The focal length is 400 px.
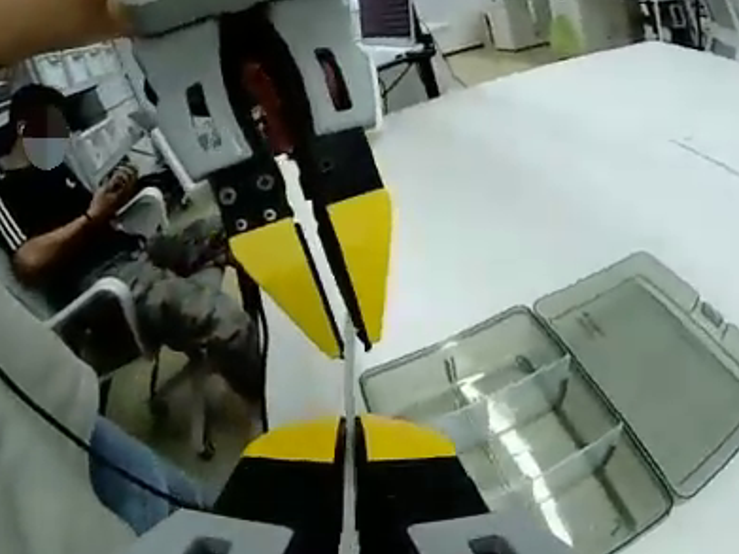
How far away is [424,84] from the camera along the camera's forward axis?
3.210 feet

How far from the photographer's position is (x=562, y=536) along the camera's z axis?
6.48 inches

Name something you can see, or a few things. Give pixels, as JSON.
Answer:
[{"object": "thin clear plastic divider", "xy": [348, 411]}]

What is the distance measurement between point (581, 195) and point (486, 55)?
443.8 cm

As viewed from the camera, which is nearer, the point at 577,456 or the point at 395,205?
the point at 577,456

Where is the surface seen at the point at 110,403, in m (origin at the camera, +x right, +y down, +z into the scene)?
(-1.002, 0.533, 1.280)

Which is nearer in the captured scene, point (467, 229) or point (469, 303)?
point (469, 303)

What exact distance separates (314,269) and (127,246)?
1043mm

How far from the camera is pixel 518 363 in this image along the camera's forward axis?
0.26 metres

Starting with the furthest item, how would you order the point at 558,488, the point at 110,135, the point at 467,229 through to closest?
the point at 110,135, the point at 467,229, the point at 558,488

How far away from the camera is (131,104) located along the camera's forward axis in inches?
116.11

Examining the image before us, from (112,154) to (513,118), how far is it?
2498 millimetres

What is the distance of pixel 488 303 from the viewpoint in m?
0.32

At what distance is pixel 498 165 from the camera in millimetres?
486

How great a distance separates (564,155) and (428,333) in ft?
1.05

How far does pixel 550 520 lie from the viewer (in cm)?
17.4

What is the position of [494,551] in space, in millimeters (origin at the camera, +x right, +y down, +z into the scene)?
(22, 48, 55)

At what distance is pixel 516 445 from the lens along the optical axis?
219 millimetres
